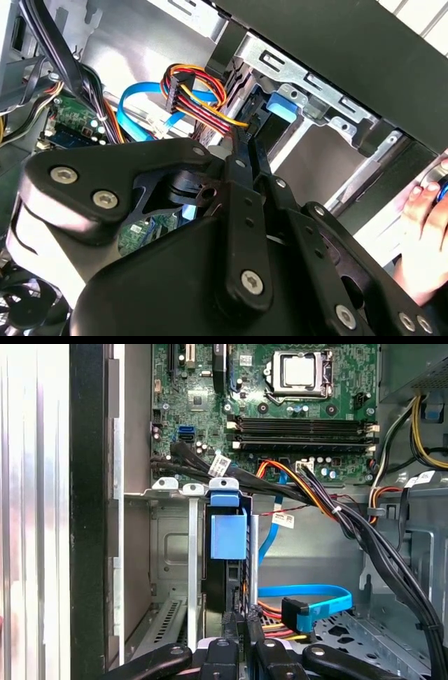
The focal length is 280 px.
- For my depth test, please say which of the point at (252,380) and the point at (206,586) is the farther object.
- the point at (252,380)
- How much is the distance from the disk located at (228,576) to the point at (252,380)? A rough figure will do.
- roughly 23 centimetres
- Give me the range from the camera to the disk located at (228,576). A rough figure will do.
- roughly 17 centimetres
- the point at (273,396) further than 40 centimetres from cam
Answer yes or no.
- no
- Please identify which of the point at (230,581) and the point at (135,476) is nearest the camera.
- the point at (230,581)
